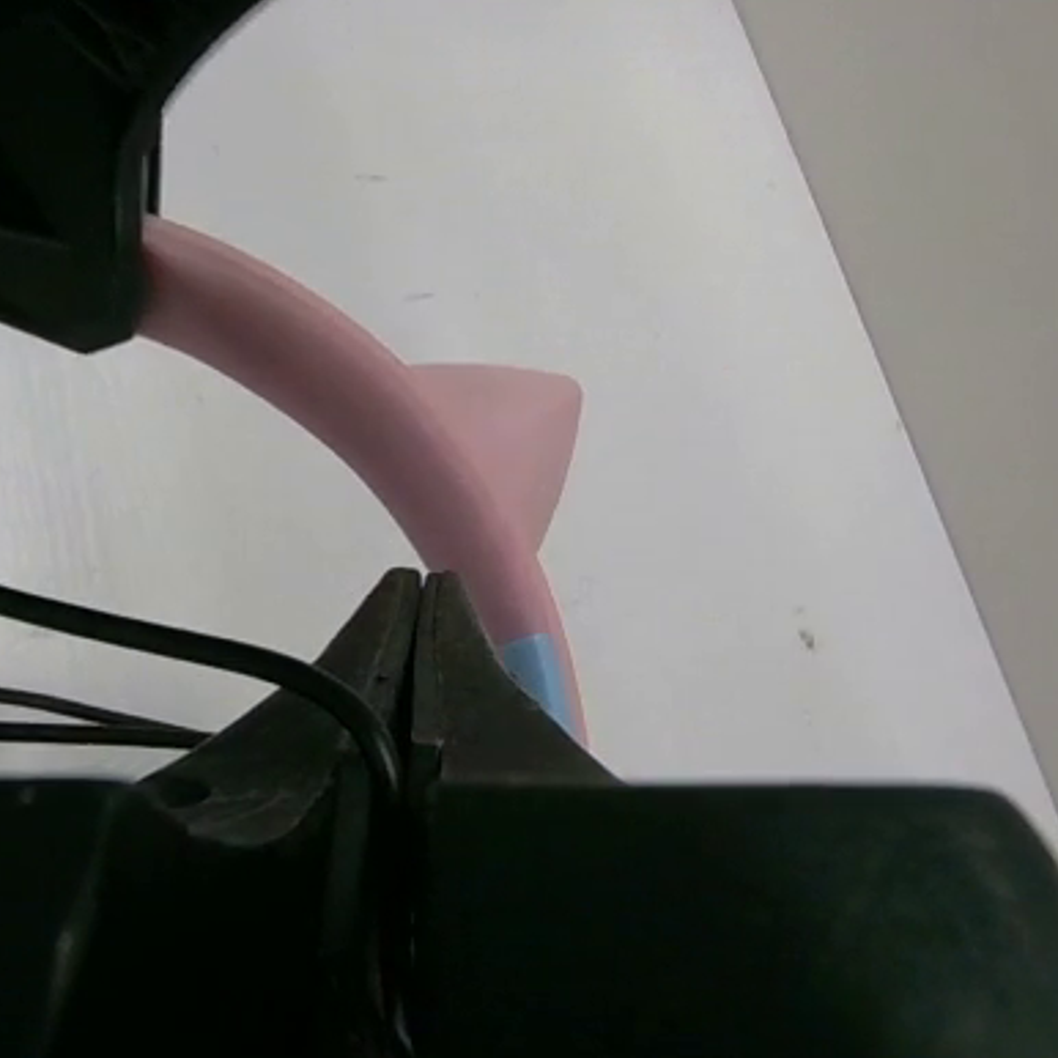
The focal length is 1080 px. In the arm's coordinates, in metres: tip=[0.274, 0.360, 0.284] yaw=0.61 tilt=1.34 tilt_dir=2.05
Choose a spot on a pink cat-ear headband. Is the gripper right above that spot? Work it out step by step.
Pink cat-ear headband: pixel (459, 448)
Where the gripper would land: (66, 803)
Error right in the image ≈ 0.013 m
Error up in the image ≈ 0.030 m
Image right, in the arm's axes = (cos(yaw), sin(yaw)) = (cos(0.61), sin(0.61)) = (0.820, 0.573)
Image up, in the arm's axes = (-sin(yaw), cos(yaw)) = (-0.573, 0.820)
Move = error right × image right + error up × image up = 0.013 × (0.820, 0.573) + 0.030 × (-0.573, 0.820) = (-0.007, 0.032) m
New position = tip + move = (0.274, 0.360) + (-0.007, 0.032) = (0.267, 0.392) m
Distance to move = √((-0.007)² + 0.032²) = 0.033 m
Lined up (within 0.02 m)? 0.033 ≥ 0.02, so no
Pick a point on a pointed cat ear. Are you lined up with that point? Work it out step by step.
Pointed cat ear: pixel (513, 420)
Where the gripper would land: (66, 803)
Error right in the image ≈ 0.029 m
Error up in the image ≈ 0.043 m
Image right, in the arm's axes = (cos(yaw), sin(yaw)) = (cos(0.61), sin(0.61)) = (0.820, 0.573)
Image up, in the arm's axes = (-sin(yaw), cos(yaw)) = (-0.573, 0.820)
Move = error right × image right + error up × image up = 0.029 × (0.820, 0.573) + 0.043 × (-0.573, 0.820) = (-0.001, 0.052) m
New position = tip + move = (0.274, 0.360) + (-0.001, 0.052) = (0.273, 0.412) m
Distance to move = √((-0.001)² + 0.052²) = 0.052 m
Lined up (within 0.02 m)? 0.052 ≥ 0.02, so no
